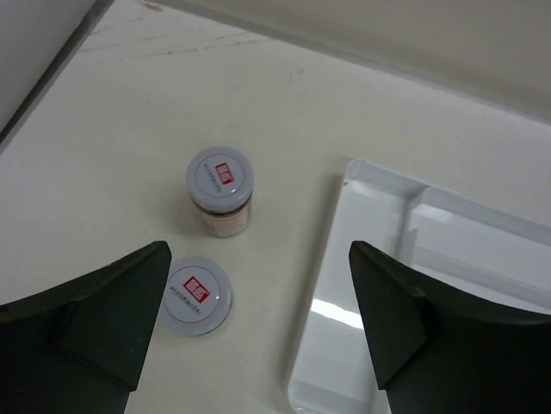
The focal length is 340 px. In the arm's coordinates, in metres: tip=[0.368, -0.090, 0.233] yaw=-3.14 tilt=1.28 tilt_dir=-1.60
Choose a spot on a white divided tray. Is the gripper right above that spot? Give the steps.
White divided tray: pixel (345, 285)
Going straight down, the gripper lands at: (240, 309)
Gap right in the picture ≈ 0.115 m
Gap up in the picture ≈ 0.028 m
Picture right, in the arm's axes = (cos(yaw), sin(yaw)) = (cos(-3.14), sin(-3.14)) = (-1.000, -0.002)
Picture up, in the arm's axes = (-sin(yaw), cos(yaw)) = (0.002, -1.000)
Move = gap right · picture right + gap up · picture up = 0.115 · (-1.000, -0.002) + 0.028 · (0.002, -1.000) = (-0.115, -0.028) m
Target = tip + move = (0.368, -0.090) + (-0.115, -0.028) = (0.253, -0.118) m
Length of the move = √((-0.115)² + (-0.028)²) = 0.118 m
Lined up (within 0.02 m)? 0.118 ≥ 0.02, so no
